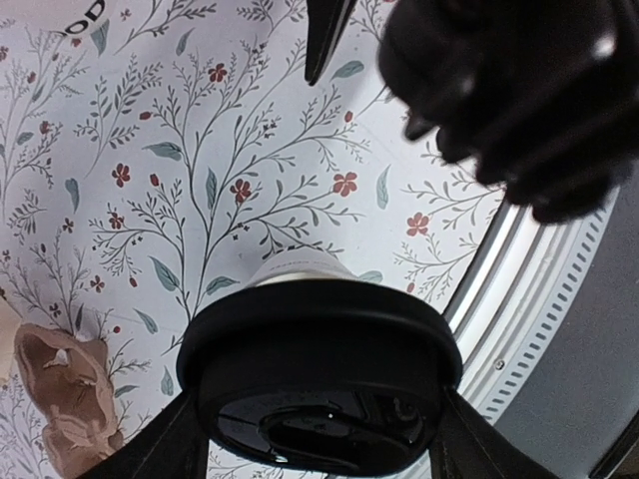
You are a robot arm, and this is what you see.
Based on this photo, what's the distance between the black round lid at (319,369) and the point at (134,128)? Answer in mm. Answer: The segment joining the black round lid at (319,369) and the point at (134,128) has a length of 233 mm.
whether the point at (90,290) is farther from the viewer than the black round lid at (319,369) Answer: yes
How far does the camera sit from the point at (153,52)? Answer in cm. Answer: The camera sees the point at (153,52) at a depth of 21.2 cm.
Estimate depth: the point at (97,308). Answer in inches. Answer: The point at (97,308) sits 9.6 in from the camera.
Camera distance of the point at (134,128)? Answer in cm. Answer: Measured from the camera, the point at (134,128) is 22.2 cm away.
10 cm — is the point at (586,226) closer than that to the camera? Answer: no
